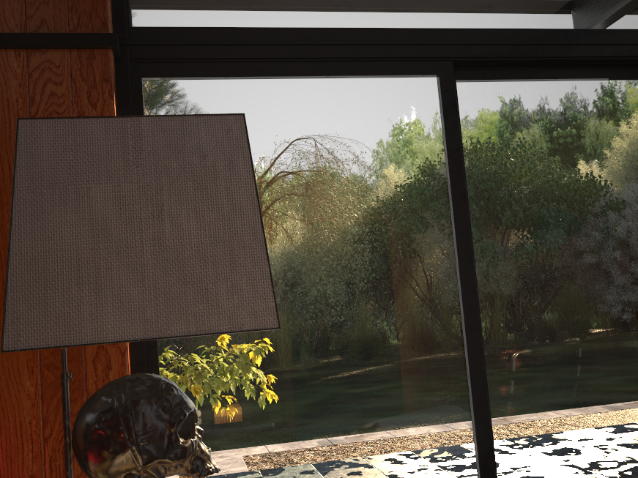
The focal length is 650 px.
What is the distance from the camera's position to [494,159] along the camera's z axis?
228cm

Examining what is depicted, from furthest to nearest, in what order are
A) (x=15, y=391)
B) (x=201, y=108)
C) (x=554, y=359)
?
(x=554, y=359)
(x=201, y=108)
(x=15, y=391)

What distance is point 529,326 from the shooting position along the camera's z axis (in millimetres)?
2229

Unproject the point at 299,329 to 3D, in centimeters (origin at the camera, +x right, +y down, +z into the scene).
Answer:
(-6, 28, 202)

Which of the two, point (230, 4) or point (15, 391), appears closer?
point (15, 391)

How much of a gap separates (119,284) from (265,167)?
1339mm

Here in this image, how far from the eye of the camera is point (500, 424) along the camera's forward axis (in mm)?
2164

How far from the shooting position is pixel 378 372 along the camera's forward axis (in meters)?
2.05

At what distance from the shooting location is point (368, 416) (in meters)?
2.03

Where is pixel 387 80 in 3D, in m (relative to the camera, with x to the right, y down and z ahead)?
(0.23, -0.53, 2.18)

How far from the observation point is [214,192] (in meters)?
0.80

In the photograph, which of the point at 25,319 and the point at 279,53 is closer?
the point at 25,319

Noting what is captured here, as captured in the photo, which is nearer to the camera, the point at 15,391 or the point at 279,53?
the point at 15,391

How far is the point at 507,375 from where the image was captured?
7.19ft

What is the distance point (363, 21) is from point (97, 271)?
168 centimetres

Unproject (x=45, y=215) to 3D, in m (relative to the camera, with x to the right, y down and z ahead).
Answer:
(-0.32, -0.03, 0.75)

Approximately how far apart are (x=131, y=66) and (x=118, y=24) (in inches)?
5.4

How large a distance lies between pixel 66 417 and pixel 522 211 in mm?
1793

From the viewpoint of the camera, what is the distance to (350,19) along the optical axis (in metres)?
2.18

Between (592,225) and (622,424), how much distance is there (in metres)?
0.70

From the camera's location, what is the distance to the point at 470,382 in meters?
2.11

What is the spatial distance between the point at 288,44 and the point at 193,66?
0.31m

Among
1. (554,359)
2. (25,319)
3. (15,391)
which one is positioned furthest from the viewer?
(554,359)
